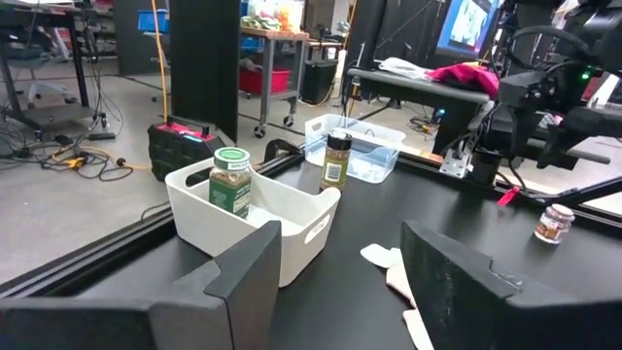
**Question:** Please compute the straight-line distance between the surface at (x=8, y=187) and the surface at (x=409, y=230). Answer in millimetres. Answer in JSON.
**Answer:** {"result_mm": 2593}

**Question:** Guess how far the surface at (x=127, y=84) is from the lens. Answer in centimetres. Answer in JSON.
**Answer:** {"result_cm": 432.6}

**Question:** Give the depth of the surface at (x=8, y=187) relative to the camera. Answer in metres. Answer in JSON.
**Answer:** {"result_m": 1.885}

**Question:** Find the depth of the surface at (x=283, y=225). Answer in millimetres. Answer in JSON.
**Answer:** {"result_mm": 459}

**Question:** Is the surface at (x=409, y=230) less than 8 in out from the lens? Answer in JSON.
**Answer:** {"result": true}

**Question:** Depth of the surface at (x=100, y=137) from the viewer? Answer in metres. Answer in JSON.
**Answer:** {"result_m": 2.686}

